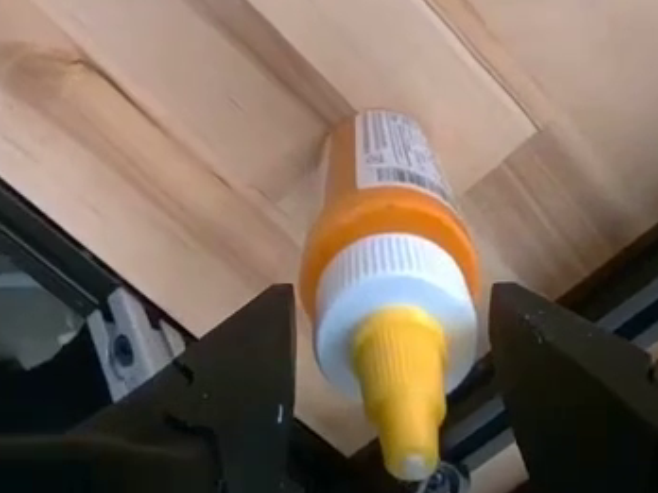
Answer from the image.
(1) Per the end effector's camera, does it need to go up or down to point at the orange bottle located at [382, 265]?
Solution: up
